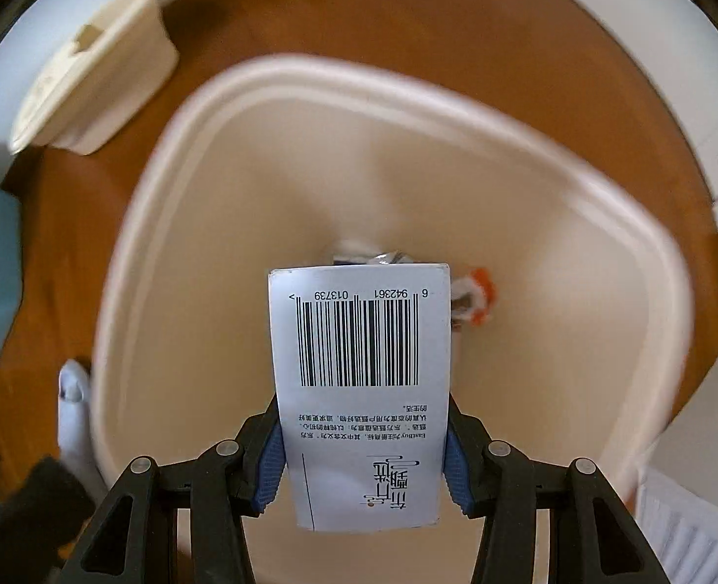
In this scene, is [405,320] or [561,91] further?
[561,91]

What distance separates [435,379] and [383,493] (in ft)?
0.16

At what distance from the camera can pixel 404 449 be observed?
0.303 ft

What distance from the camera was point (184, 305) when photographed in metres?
0.39

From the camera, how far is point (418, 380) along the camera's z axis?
0.09m

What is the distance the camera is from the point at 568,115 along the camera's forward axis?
1.215ft

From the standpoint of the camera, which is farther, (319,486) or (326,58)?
(326,58)

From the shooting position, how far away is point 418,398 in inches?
3.63

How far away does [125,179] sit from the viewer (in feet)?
1.35

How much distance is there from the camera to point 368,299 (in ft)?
0.31

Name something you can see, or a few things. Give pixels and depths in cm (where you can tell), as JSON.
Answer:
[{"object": "barcode", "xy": [361, 366], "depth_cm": 9.4}, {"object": "open bin", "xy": [180, 282]}]

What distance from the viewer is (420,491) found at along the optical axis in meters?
0.09

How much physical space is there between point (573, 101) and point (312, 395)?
2.086 ft

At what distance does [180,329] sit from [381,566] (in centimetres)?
50.0

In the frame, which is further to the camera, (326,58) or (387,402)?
(326,58)

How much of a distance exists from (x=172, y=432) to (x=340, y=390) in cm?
45.6

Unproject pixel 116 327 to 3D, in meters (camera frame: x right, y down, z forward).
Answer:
(-0.402, 0.049, 0.376)

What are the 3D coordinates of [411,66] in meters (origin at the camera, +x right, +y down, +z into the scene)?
(0.083, -0.375, 0.389)
